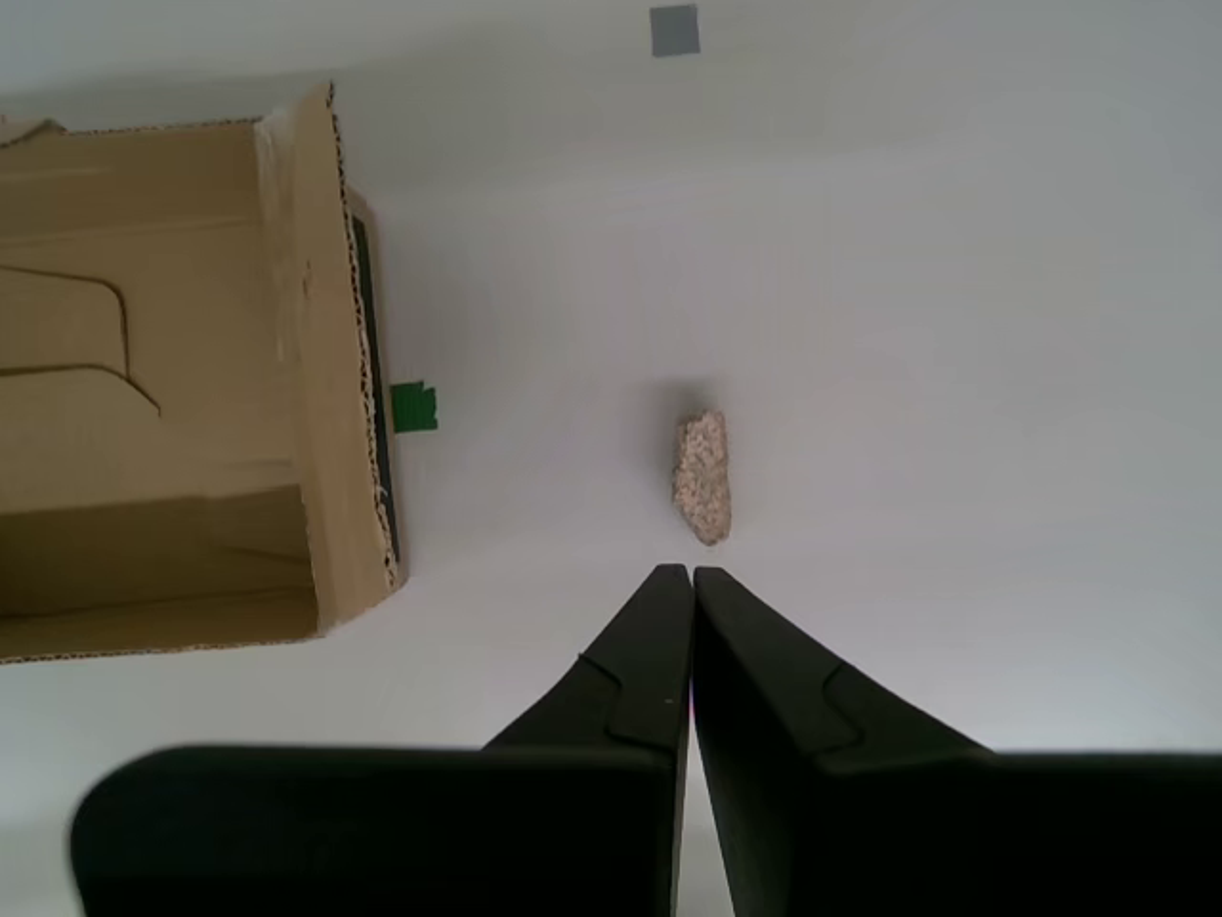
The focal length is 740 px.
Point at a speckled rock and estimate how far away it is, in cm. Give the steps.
Pixel: (701, 459)
Endpoints: (701, 415), (701, 541)
Apparent size = 541 - 415 = 126 px
Real size ≈ 6.2 cm
Distance from the camera = focal length · real size / apparent size = 740 · 6.2 / 126 = 36.4 cm
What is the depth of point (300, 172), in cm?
24.2
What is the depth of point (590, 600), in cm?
39.0
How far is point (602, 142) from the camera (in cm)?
38.7
